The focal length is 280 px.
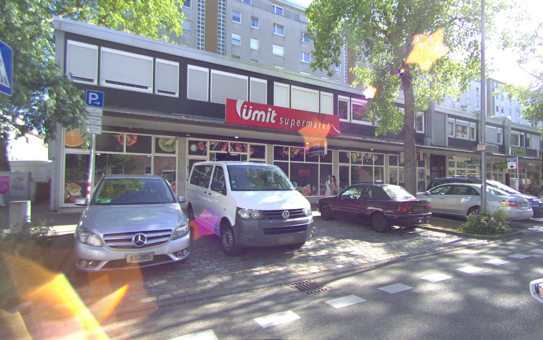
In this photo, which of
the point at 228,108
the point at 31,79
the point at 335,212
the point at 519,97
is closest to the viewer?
the point at 31,79

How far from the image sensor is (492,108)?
220ft

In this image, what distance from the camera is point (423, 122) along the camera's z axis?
21.6 metres

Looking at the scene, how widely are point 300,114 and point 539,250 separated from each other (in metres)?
9.65

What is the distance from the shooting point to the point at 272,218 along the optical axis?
5.47 metres

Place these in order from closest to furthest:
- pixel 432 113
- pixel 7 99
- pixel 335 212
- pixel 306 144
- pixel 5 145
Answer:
pixel 7 99 < pixel 5 145 < pixel 335 212 < pixel 306 144 < pixel 432 113

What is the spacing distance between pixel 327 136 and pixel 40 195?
50.5 ft

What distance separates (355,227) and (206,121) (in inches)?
332

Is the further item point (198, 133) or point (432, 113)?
point (432, 113)

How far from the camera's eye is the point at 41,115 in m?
6.26

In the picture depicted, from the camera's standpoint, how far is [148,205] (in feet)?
17.1

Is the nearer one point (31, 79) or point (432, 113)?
point (31, 79)

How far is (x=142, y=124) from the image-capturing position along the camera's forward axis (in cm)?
1103

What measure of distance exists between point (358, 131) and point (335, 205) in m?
9.64

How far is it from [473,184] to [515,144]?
25.4 metres

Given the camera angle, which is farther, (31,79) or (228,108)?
(228,108)

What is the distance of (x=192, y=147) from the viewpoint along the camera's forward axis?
43.2ft

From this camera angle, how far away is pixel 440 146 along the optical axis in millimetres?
19036

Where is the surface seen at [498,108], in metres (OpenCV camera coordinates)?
(54.86, -14.97, 68.03)

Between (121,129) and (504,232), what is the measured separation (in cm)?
1409

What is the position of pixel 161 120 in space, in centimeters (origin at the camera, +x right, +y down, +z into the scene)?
(-423, -186, 1053)

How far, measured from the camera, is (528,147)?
3044 cm

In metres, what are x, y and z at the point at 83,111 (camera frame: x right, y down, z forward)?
(-5.21, -1.58, 7.63)
